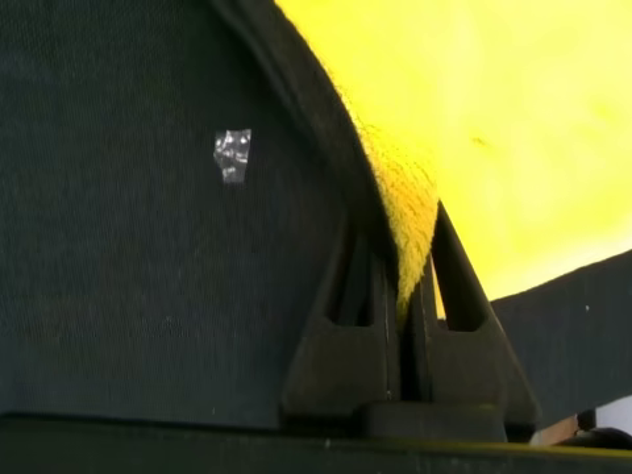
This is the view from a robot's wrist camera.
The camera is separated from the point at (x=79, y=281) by 209 mm.
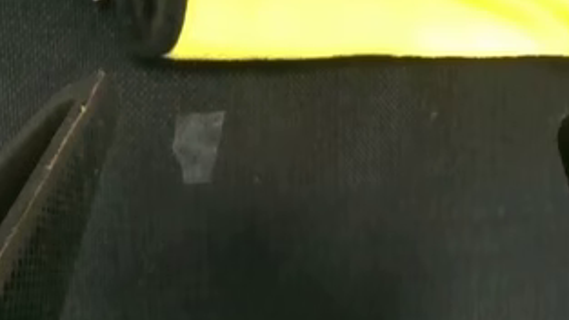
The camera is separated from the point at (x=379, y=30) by 221 mm.
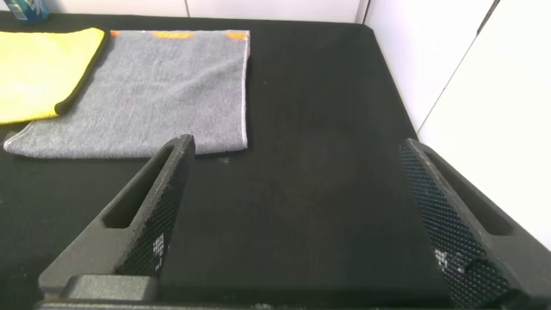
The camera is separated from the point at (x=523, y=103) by 270 mm.
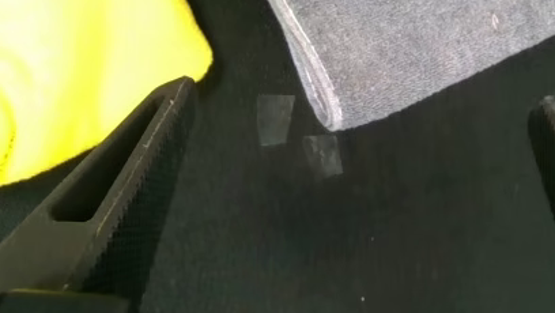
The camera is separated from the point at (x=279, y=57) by 242 mm.
